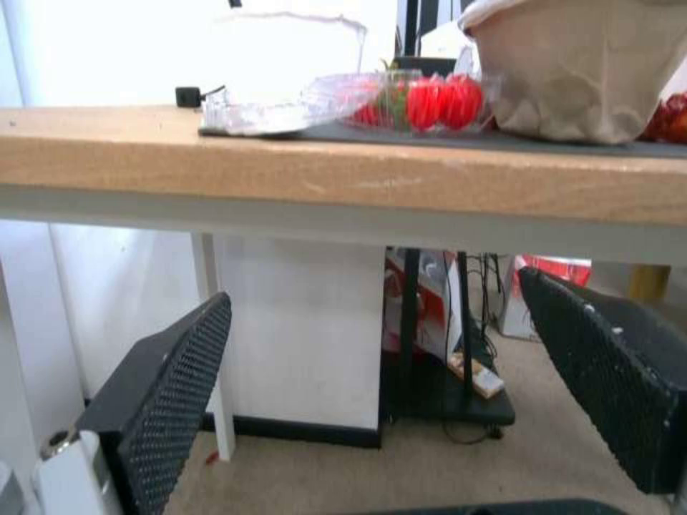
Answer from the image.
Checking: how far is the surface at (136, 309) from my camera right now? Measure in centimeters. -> Approximately 99.3 centimeters.
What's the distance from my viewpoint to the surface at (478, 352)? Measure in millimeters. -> It's about 1340 millimeters away.
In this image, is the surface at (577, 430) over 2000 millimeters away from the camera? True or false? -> False.
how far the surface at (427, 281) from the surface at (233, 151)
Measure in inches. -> I'd say 38.1 inches.
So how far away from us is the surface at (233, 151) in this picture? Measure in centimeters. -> Around 18.7 centimeters.
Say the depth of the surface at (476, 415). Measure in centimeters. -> I'd say 107.6 centimeters.
